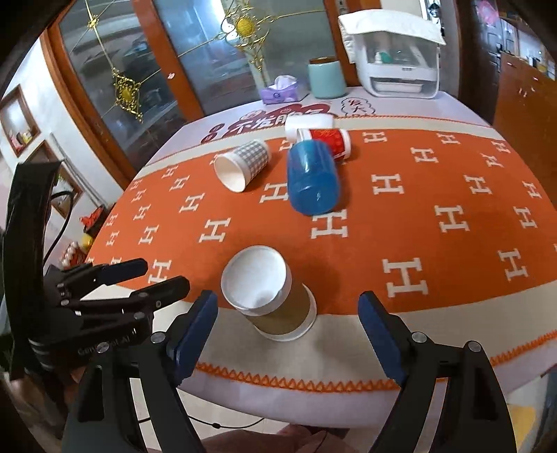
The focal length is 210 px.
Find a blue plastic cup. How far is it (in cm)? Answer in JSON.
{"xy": [314, 186], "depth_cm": 25.1}
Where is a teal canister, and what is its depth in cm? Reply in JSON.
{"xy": [327, 84], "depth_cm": 53.8}
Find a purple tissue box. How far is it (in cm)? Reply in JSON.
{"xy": [296, 92], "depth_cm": 59.4}
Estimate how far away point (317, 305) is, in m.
0.218
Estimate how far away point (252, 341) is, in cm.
21.2
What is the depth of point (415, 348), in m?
0.068
